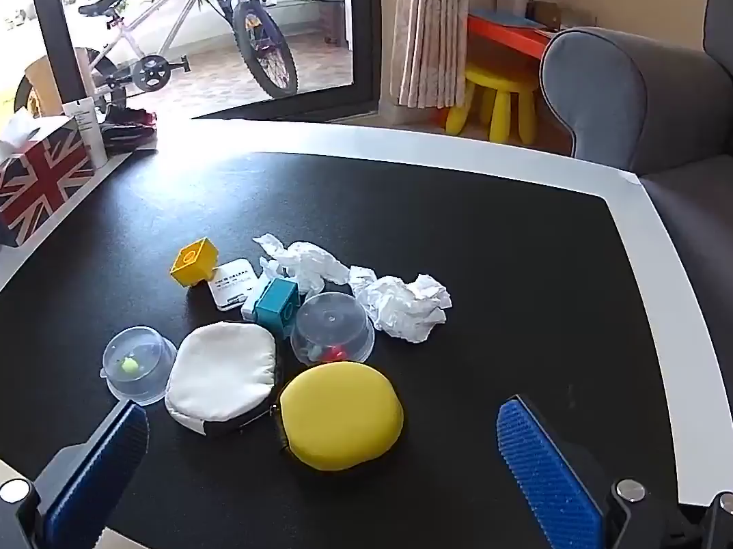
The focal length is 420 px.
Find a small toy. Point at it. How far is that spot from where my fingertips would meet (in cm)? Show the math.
Where the fingertips would meet: pixel (323, 401), depth ≈ 12.9 cm
Small toy: pixel (197, 263), depth ≈ 33.0 cm
Forward = object depth - fingertip depth = 33.0 - 12.9 = 20.1 cm
Right of the fingertips ≈ -10.0 cm
Down from the fingertips ≈ -5.4 cm
Straight-line distance = √(forward² + right² + down²) = √(20.1² + (-10.0)² + (-5.4)²) = 23.1 cm
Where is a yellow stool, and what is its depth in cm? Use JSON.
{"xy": [496, 84], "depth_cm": 119.7}
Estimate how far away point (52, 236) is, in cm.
42.8
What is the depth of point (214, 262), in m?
0.350
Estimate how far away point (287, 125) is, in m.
0.574
